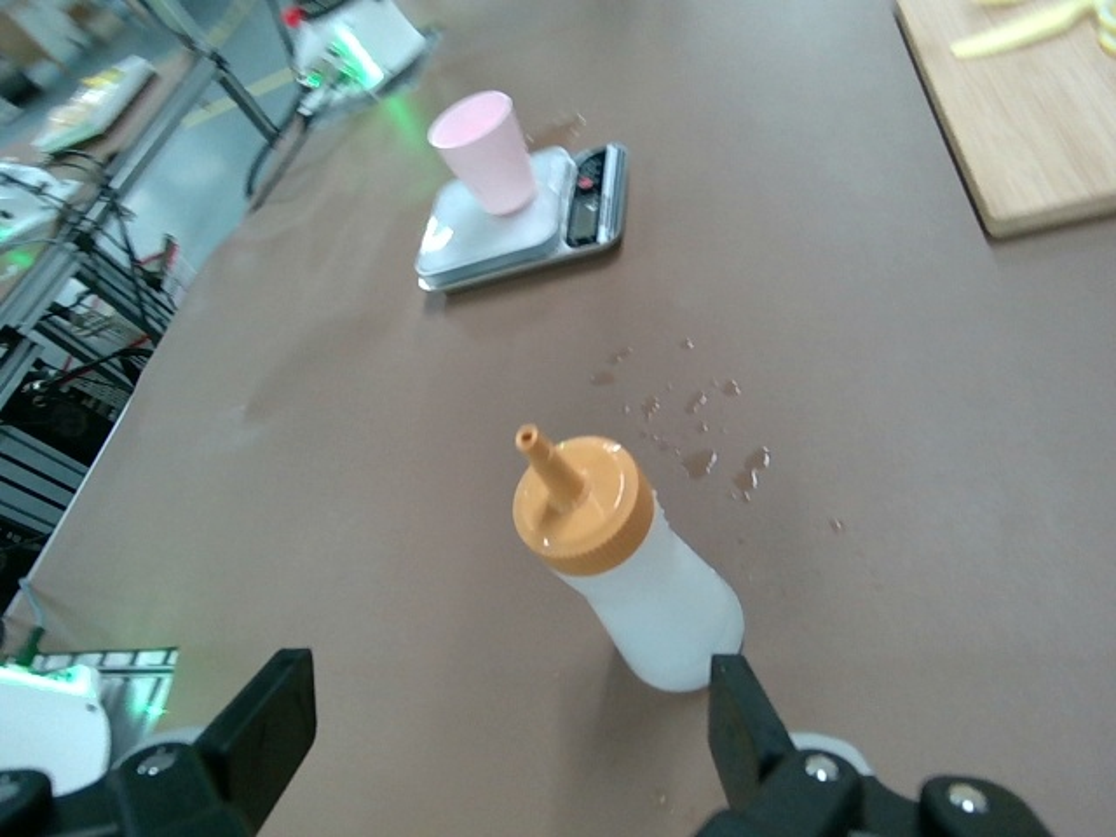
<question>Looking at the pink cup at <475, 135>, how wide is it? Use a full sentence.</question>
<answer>Measured across, the pink cup at <475, 135> comes to 0.067 metres.</answer>
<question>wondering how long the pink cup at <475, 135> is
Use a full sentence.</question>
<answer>Along its longest axis, the pink cup at <475, 135> measures 0.104 metres.</answer>
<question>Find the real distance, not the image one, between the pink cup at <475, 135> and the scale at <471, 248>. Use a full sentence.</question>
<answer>The actual distance between the pink cup at <475, 135> and the scale at <471, 248> is close to 0.100 metres.</answer>
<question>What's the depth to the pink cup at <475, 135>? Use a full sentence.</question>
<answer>Seen from the camera, the pink cup at <475, 135> lies at a depth of 0.554 metres.</answer>
